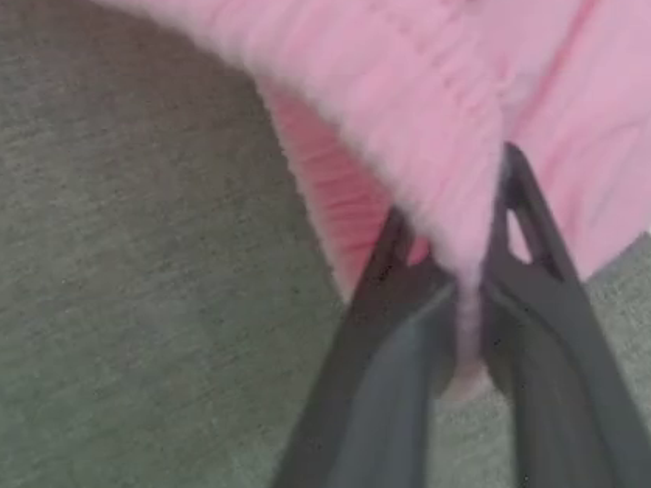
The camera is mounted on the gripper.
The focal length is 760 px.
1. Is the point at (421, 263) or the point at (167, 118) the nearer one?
the point at (421, 263)
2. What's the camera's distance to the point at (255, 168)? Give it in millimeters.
142 mm
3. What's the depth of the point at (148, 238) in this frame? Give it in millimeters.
136 mm
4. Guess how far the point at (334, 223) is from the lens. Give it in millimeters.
131 mm
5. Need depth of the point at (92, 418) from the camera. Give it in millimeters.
131 mm
